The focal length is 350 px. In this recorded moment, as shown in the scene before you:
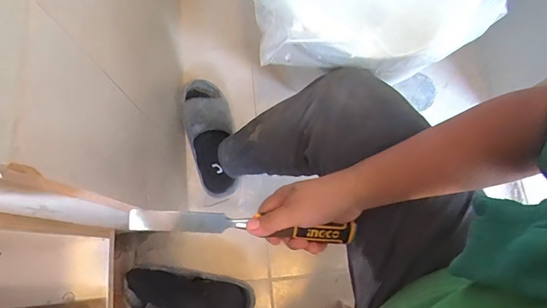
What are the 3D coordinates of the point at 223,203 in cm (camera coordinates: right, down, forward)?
(-11.8, 11.6, 82.8)

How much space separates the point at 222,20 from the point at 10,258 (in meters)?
0.75

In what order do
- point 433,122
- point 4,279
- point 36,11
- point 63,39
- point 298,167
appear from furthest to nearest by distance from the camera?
point 433,122 → point 4,279 → point 298,167 → point 63,39 → point 36,11

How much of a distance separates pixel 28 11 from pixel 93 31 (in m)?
0.12

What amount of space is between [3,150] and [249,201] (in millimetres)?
594

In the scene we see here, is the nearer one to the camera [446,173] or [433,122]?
[446,173]

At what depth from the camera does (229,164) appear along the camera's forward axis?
72.7 centimetres

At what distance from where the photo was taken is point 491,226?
273 millimetres

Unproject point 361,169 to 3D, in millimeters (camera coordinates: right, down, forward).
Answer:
(97, 17, 388)

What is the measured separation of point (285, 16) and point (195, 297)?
541mm

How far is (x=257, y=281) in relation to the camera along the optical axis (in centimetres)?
80.0

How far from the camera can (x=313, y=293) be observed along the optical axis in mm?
788

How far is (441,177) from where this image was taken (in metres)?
0.38

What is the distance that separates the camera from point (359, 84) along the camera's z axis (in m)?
0.46

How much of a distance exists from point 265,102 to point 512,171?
628 mm

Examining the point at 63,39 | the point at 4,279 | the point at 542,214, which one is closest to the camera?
the point at 542,214

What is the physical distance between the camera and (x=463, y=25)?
0.58 metres

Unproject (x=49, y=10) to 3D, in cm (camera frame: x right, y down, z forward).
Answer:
(-21.6, -13.8, 33.9)

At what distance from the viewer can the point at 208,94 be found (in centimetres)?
85.9

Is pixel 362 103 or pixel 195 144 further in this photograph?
pixel 195 144

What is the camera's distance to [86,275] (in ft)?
2.22

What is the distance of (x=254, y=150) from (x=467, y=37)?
428 millimetres

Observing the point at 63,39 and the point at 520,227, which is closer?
the point at 520,227
